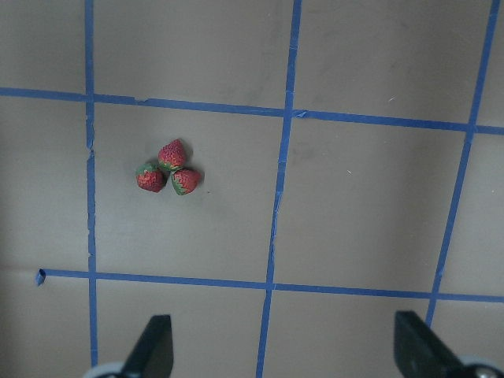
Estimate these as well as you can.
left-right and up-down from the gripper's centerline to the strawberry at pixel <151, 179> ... left 13.9 cm / up 4.1 cm
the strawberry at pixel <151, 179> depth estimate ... 44.5 cm
